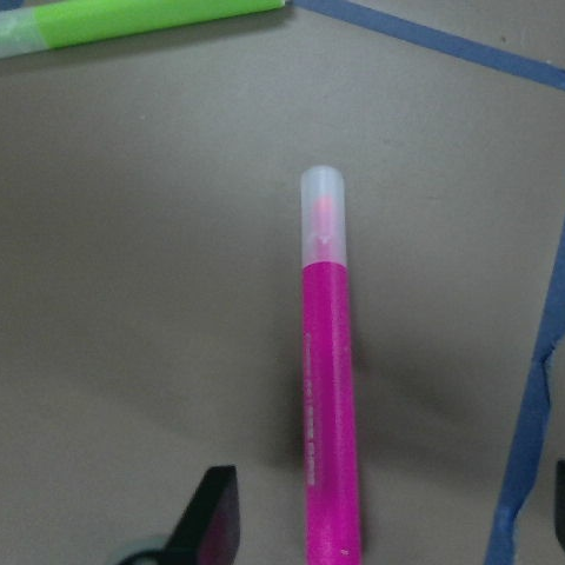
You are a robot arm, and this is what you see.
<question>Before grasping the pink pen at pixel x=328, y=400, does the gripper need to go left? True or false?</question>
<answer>True</answer>
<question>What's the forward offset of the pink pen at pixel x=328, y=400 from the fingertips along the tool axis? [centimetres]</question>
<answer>1.2 centimetres</answer>
